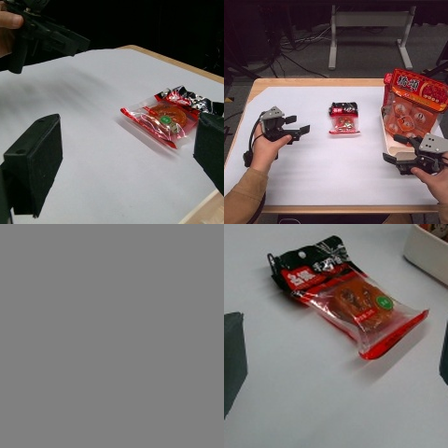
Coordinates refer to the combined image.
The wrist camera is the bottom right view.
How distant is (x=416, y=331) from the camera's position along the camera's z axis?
0.950ft

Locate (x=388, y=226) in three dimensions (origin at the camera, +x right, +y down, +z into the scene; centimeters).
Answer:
(8.6, -18.1, 46.3)

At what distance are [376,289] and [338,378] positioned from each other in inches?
4.40

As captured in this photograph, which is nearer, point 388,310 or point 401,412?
point 401,412

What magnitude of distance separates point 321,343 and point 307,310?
4.3cm

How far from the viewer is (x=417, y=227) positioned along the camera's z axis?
35.0 cm

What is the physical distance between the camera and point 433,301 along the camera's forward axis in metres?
0.336

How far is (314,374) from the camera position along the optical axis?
0.714 feet

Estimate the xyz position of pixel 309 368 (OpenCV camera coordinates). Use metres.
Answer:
(-0.022, 0.026, 0.221)

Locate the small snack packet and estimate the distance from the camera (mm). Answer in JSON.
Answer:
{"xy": [346, 296], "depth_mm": 264}

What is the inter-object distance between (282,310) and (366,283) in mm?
93

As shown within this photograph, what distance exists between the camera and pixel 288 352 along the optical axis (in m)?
0.226

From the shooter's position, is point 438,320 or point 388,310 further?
point 438,320

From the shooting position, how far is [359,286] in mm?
281

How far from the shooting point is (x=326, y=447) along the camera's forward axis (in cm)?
18.0

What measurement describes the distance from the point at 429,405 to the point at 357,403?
0.203 feet

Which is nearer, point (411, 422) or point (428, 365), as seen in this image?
point (411, 422)

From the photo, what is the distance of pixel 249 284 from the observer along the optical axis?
10.69 inches
